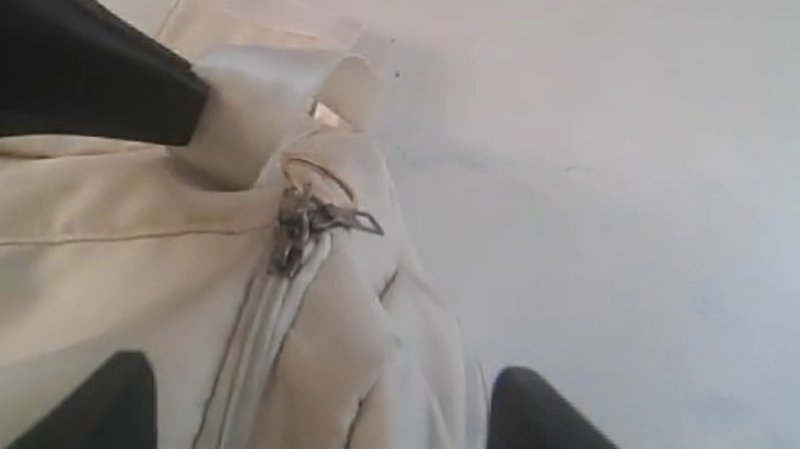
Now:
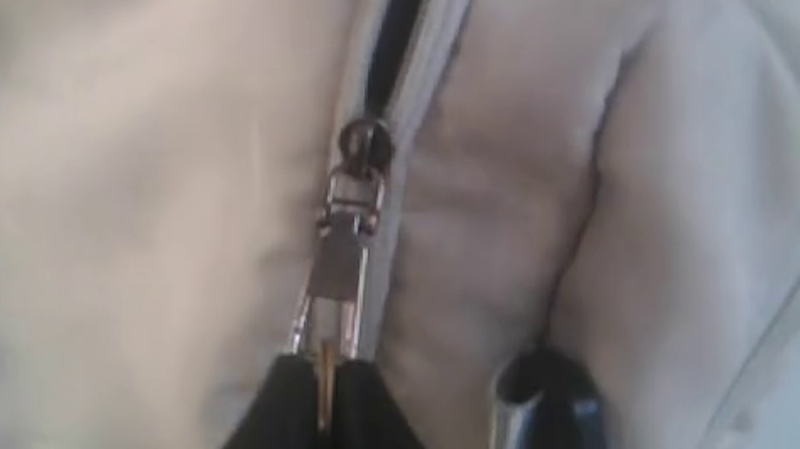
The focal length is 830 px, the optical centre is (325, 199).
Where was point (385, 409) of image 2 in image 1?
on the gripper
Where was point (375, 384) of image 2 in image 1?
on the gripper
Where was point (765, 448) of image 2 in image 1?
out of view
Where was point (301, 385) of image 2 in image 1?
on the gripper
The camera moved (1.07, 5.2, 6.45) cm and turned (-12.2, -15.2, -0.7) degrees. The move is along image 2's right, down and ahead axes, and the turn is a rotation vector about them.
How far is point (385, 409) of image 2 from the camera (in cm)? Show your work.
In image 1: it moves with the camera, so can't triangulate
Depth: about 10.1 cm
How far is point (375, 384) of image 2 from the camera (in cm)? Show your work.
In image 1: it moves with the camera, so can't triangulate
Depth: about 10.8 cm
